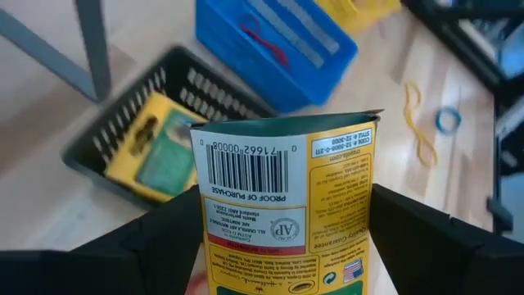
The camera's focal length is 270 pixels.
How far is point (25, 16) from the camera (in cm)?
20.7
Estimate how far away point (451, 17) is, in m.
0.501
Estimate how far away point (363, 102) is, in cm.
35.8
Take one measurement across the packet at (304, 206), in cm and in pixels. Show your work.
Physical size ~ 5.9 cm
Opposite edges: (203, 214), (369, 202)
Apparent size = sqrt((369 - 203)**2 + (214 - 202)**2) = 166 px
